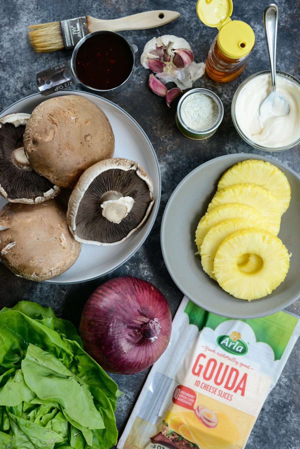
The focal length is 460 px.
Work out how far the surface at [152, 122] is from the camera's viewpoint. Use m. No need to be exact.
0.57 m.
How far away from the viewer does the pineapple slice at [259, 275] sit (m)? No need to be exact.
0.51 m.
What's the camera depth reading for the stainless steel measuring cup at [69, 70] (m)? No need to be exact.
0.53 m.
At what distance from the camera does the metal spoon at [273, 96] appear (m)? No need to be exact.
0.53 m.
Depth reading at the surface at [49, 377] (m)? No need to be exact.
0.47 m.
